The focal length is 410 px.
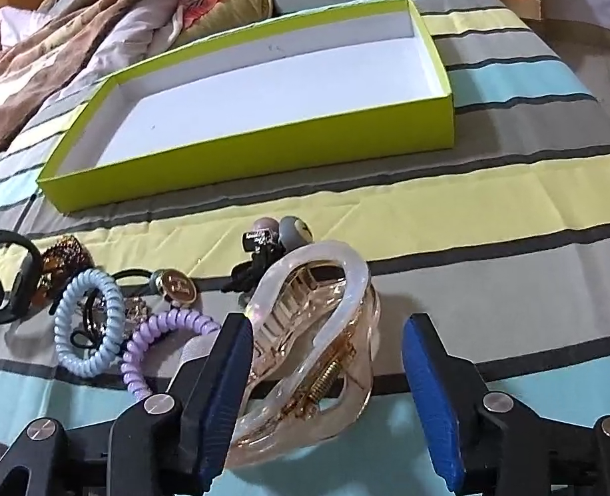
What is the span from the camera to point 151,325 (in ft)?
0.566

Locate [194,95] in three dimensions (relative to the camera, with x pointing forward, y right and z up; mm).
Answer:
(314, -92, 124)

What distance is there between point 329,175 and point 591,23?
1412mm

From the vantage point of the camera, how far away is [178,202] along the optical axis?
9.37 inches

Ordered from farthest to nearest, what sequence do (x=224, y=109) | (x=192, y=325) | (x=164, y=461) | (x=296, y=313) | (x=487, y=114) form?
1. (x=224, y=109)
2. (x=487, y=114)
3. (x=192, y=325)
4. (x=296, y=313)
5. (x=164, y=461)

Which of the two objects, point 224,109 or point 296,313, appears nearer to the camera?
point 296,313

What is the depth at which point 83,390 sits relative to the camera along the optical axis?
0.173 meters

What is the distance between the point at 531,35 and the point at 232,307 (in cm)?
29.4

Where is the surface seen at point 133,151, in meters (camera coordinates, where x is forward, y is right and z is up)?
(0.287, -0.131, 0.072)

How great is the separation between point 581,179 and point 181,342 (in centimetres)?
20.6

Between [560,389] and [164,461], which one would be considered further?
[560,389]

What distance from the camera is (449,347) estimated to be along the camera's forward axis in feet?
0.468

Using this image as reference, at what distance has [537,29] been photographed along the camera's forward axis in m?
0.905

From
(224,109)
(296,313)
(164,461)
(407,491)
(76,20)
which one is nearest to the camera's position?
(164,461)

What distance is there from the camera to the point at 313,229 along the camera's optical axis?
0.639ft

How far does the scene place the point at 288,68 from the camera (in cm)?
30.0

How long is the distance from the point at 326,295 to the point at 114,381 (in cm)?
11.0

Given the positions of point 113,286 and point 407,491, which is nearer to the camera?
point 407,491

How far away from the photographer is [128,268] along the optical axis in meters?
0.215

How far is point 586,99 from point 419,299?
0.568 ft

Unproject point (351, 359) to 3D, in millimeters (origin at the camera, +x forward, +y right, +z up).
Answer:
(132, 15, -37)

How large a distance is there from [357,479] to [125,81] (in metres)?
0.369

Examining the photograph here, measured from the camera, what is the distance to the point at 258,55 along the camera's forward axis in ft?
1.034
